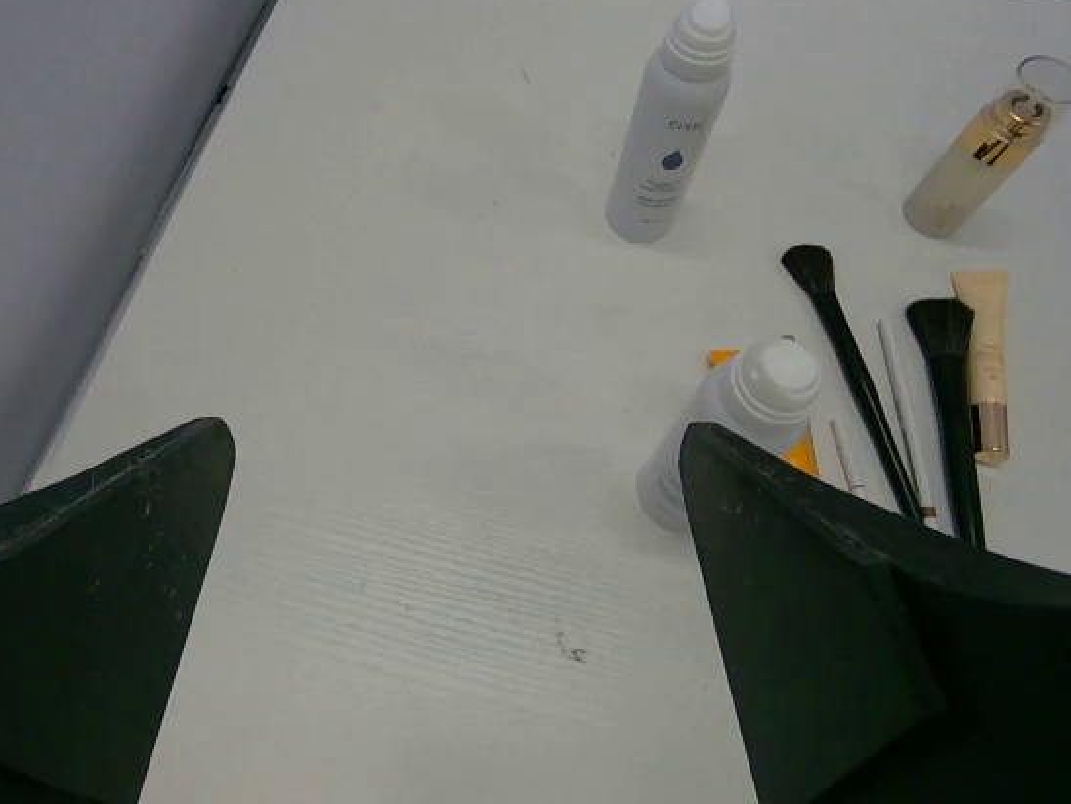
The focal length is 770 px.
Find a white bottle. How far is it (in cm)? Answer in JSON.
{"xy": [685, 81], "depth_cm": 35.7}
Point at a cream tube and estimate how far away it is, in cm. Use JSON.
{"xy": [982, 286], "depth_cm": 45.6}
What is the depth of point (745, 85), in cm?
53.3
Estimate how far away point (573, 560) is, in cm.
37.8
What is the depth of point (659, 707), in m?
0.348
